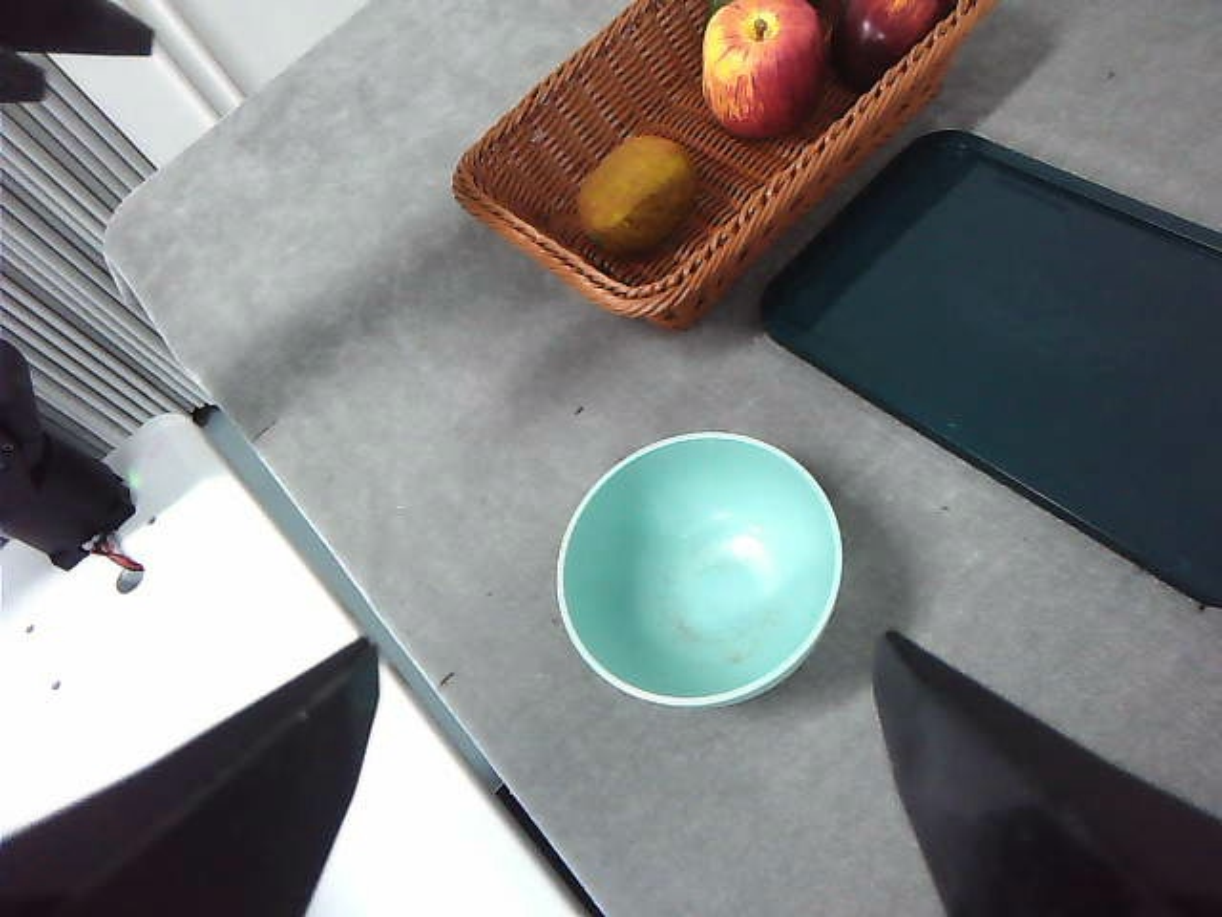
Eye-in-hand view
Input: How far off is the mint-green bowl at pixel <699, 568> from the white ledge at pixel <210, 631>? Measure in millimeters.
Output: 276 mm
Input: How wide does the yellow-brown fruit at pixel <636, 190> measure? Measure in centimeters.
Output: 7.0 cm
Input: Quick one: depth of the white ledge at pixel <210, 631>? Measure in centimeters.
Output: 47.8 cm
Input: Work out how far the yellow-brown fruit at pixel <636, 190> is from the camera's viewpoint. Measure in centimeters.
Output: 46.9 cm
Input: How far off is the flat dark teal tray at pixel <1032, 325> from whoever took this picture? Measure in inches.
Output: 16.4 in
